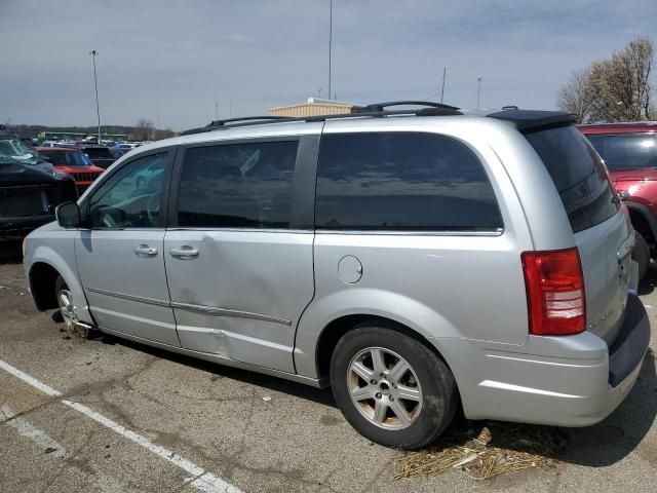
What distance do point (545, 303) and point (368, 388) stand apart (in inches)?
42.7

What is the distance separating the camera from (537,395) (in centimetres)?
256

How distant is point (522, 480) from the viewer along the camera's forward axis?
275cm

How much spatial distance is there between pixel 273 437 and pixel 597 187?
7.61 ft

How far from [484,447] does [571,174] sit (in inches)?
59.6

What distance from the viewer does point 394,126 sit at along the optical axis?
9.59 feet

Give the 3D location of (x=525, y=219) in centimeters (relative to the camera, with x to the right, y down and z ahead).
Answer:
(87, -12, 247)

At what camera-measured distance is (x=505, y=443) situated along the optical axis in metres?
3.05

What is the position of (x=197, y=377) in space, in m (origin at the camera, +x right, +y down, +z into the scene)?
(-0.97, 0.97, 4.13)

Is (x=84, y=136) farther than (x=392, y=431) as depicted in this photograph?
Yes

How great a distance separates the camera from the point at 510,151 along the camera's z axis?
8.45 ft

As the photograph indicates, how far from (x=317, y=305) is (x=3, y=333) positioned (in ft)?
12.3

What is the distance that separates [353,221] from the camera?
2.96 meters

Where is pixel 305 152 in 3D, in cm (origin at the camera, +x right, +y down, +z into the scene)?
(-13, -54, 320)

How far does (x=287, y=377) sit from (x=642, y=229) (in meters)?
4.57

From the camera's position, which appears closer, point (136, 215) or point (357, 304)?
point (357, 304)

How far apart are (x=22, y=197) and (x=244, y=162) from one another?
629 centimetres

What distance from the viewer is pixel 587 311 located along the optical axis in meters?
2.52

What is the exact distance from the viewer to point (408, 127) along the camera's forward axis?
2.89m

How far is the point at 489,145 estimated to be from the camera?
8.61 ft

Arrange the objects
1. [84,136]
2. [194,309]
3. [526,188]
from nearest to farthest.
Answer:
[526,188], [194,309], [84,136]

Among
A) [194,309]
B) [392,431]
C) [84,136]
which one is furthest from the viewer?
[84,136]

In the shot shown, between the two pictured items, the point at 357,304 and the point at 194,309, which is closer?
the point at 357,304
